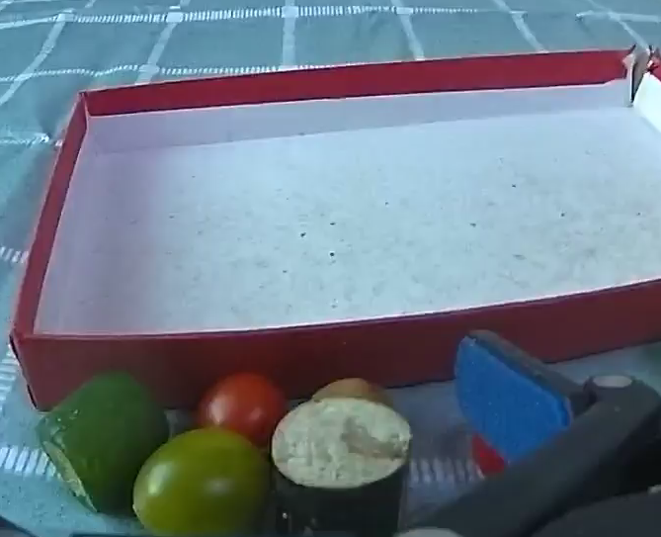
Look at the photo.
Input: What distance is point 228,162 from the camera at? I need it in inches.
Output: 14.0
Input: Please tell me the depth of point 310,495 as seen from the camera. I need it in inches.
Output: 6.5
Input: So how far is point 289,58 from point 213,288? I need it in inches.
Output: 9.7
